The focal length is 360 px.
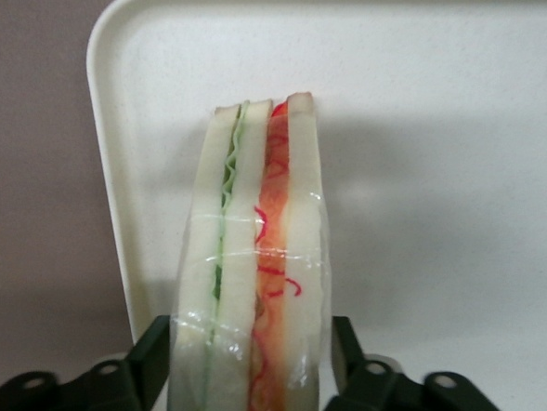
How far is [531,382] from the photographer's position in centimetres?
22.2

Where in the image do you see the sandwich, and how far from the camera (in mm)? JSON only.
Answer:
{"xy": [256, 254], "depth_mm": 117}

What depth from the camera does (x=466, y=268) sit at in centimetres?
19.8

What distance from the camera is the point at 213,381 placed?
109 millimetres

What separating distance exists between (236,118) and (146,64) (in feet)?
0.159

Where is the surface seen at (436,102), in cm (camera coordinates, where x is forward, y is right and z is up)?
(17.1, 7.8, 4.9)

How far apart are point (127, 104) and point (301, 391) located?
0.142m

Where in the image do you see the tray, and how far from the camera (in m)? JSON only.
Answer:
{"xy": [446, 125], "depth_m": 0.175}

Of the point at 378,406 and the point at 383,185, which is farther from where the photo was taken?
the point at 383,185

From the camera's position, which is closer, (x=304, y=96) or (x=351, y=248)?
(x=304, y=96)

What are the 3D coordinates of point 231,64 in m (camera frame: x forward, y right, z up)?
(0.165, -0.019, 0.064)

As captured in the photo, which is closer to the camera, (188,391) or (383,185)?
(188,391)

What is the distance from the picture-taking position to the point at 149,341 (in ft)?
0.426

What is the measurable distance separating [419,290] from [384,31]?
13.7 cm

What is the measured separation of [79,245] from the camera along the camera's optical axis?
0.192 metres

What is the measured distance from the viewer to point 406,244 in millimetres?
193

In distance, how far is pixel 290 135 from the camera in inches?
5.66

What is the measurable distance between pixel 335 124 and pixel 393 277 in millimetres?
91

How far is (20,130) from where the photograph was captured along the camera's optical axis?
17.5 centimetres
